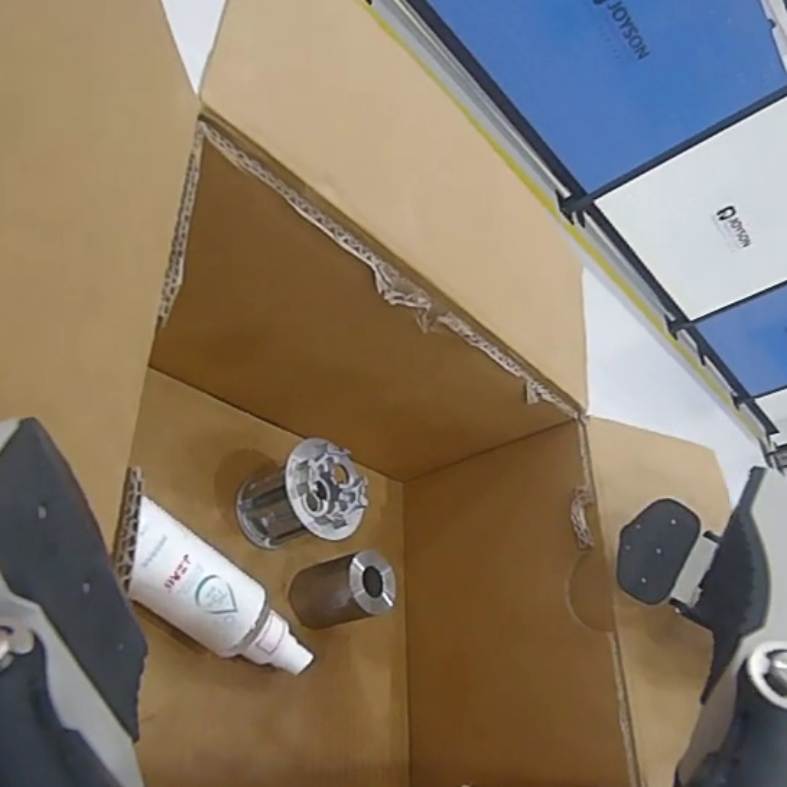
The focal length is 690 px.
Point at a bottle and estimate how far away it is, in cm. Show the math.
Position in the image: (187, 579)
Edges: (186, 633), (237, 566)
Size in the image = √((237 − 186)² + (633 − 566)²) = 84 px
Actual size ≈ 3.9 cm
Depth = focal length × actual size ÷ size in the image = 690 × 3.9 ÷ 84 = 32.0 cm
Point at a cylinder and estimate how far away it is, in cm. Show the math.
Position in the image: (341, 589)
Edges: (289, 601), (394, 578)
Size in the image = √((394 − 289)² + (601 − 578)²) = 107 px
Actual size ≈ 6.3 cm
Depth = focal length × actual size ÷ size in the image = 690 × 6.3 ÷ 107 = 40.6 cm
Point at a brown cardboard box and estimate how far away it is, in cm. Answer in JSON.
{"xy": [231, 250], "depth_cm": 29.8}
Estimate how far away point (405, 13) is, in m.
2.435
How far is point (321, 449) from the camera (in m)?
0.382
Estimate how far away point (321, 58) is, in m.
0.297
